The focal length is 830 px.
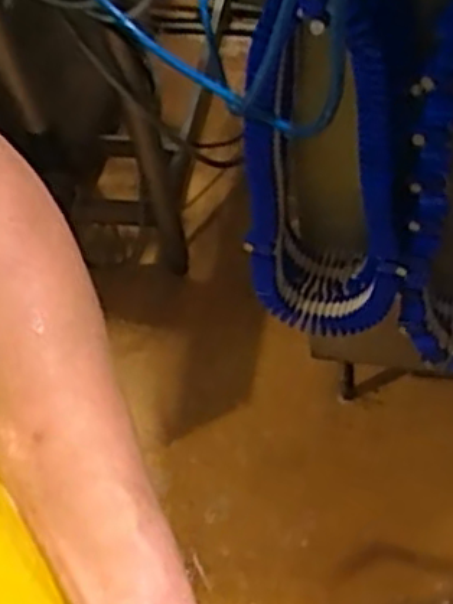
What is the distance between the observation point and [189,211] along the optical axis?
1.844 metres

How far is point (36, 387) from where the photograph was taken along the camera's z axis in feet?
1.160

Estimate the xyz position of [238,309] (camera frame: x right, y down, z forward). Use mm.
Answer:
(24, 15, 1600)

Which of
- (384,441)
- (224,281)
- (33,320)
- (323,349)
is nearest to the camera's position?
(33,320)

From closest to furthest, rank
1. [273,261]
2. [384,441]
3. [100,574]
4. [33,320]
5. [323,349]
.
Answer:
[100,574]
[33,320]
[273,261]
[323,349]
[384,441]

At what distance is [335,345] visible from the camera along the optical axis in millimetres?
1254

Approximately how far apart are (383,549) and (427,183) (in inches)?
29.76

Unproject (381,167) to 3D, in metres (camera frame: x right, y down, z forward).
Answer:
(0.149, -0.129, 0.796)

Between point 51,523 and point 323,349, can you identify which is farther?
point 323,349

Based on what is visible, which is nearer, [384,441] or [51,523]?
[51,523]

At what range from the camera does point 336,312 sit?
1023 millimetres

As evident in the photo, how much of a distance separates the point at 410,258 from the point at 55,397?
1.964 feet

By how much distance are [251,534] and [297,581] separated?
11.6cm

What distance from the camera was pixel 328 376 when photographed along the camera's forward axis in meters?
1.497

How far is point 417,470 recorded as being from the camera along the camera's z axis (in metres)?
1.406

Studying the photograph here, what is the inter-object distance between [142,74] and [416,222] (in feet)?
1.964

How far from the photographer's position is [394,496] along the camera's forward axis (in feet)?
4.585

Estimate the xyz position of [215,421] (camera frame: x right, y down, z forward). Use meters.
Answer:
(-0.019, 0.220, 1.519)

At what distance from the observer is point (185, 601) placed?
0.318 m

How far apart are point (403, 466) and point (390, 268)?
2.014 feet

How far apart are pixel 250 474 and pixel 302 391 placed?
0.583 ft

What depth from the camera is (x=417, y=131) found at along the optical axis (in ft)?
2.468

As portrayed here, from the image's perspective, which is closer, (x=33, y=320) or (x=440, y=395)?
(x=33, y=320)
